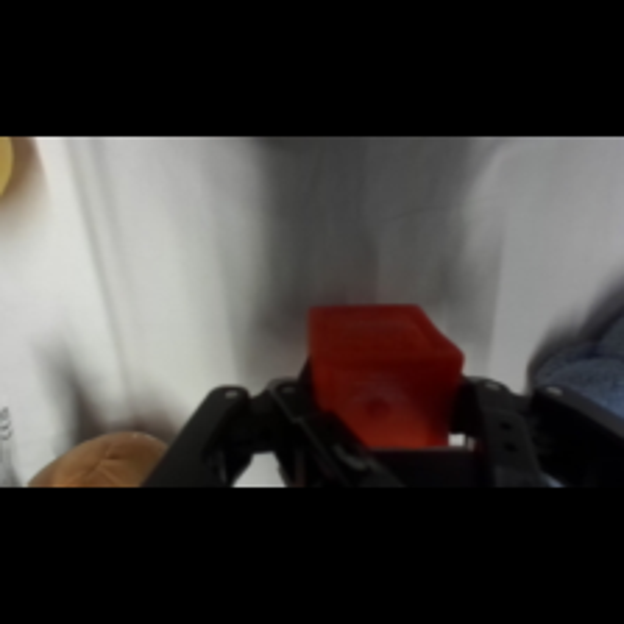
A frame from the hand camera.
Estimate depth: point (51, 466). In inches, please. 6.7 inches
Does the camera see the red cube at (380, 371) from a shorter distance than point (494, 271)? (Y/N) Y
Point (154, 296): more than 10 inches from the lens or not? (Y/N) N
